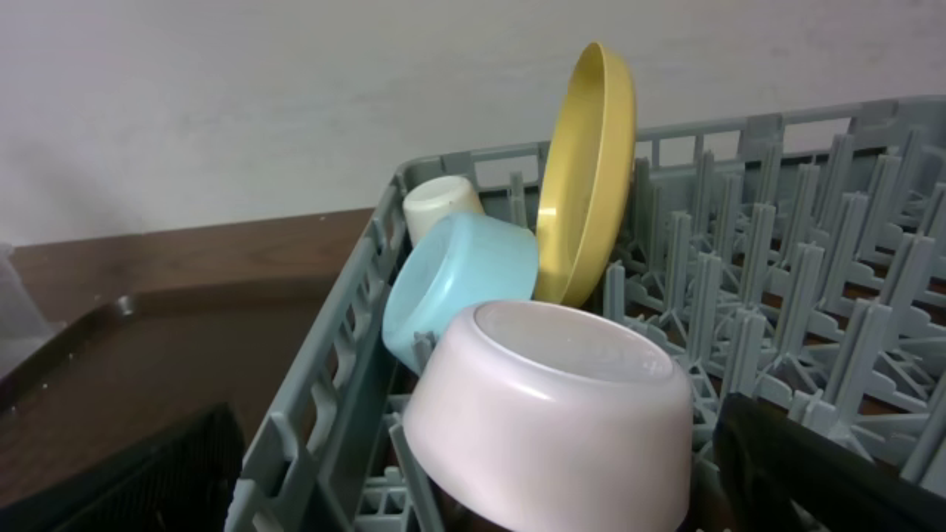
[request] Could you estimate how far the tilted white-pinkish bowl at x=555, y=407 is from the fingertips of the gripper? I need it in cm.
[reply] 6 centimetres
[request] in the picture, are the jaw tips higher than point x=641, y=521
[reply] yes
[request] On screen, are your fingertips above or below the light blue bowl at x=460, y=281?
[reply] below
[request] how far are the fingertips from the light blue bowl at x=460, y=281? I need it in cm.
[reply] 16 centimetres
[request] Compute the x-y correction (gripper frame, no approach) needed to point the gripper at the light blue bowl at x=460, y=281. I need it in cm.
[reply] left 1 centimetre; down 4 centimetres
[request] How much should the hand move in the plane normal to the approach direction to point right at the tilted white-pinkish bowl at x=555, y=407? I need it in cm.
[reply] right 3 centimetres; down 3 centimetres
